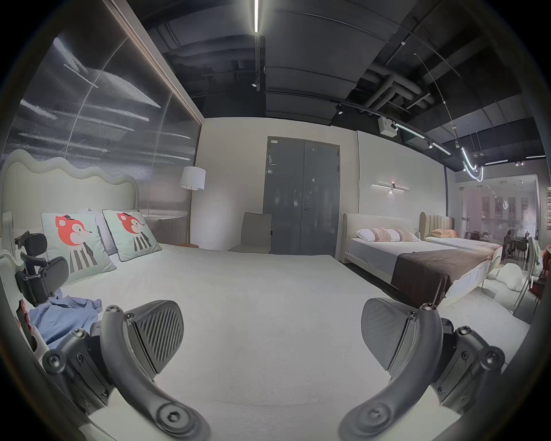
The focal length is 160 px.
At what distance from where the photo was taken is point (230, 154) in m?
2.821

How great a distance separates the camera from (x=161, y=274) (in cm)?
68.2

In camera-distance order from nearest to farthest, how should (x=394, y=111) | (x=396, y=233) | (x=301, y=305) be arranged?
(x=301, y=305) < (x=396, y=233) < (x=394, y=111)

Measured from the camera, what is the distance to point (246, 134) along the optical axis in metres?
2.828

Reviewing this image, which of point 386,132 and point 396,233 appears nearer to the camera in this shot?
point 396,233

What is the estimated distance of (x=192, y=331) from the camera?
1.160ft

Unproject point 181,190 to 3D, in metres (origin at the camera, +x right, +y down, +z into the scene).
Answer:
(-1.579, -0.520, 2.424)

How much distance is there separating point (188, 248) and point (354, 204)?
2.972 metres

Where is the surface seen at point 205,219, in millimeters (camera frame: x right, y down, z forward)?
(-1265, -36, 2797)

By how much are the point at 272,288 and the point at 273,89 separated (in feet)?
8.873

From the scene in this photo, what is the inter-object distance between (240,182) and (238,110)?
5.140 feet

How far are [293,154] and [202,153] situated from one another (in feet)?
5.731

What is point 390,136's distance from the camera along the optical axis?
2981 mm

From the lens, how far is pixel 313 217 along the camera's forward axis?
2.994 metres

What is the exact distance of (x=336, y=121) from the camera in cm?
292.8

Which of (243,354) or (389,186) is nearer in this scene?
(243,354)

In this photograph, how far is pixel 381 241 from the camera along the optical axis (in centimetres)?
239.1

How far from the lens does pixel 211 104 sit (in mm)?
2769

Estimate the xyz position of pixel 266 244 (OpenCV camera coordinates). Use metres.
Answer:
(-0.115, 0.286, 1.989)

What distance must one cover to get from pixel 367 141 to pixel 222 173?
10.220ft

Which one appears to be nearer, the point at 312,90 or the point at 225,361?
the point at 225,361

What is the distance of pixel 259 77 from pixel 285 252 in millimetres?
2862

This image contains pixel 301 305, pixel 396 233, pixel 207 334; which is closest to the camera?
pixel 207 334
